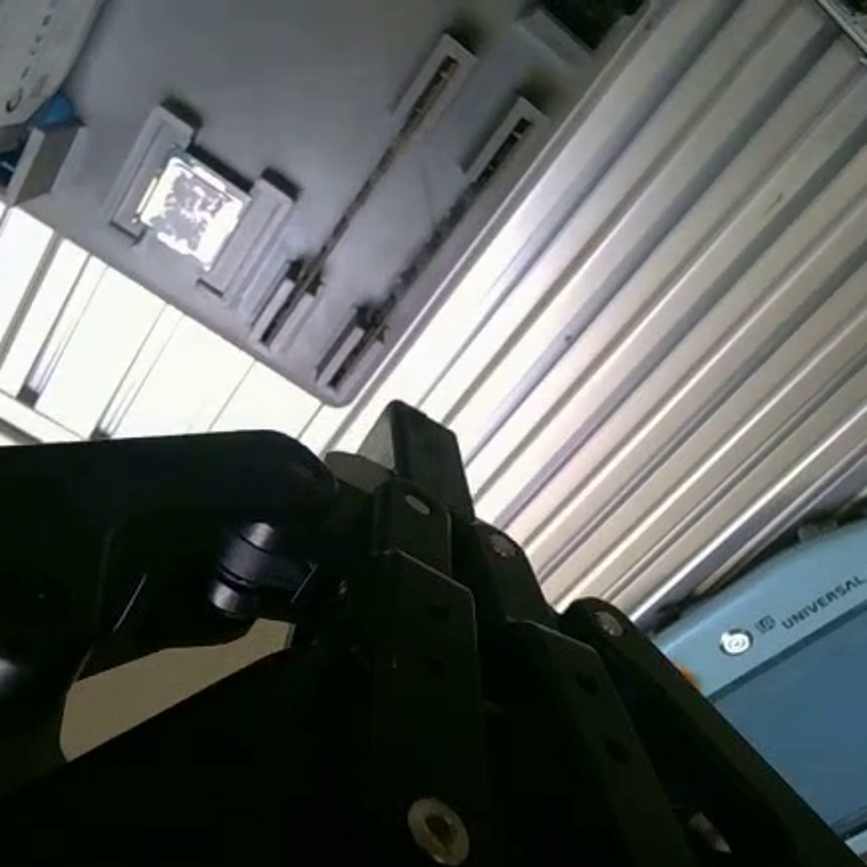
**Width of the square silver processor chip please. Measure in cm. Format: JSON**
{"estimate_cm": 3.7}

